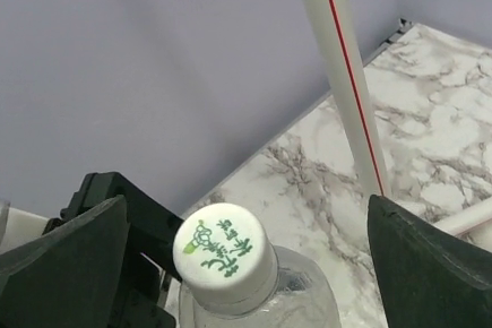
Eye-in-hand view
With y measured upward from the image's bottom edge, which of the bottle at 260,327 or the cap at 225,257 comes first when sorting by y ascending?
The bottle.
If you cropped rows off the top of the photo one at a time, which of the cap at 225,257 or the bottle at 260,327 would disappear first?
The cap.
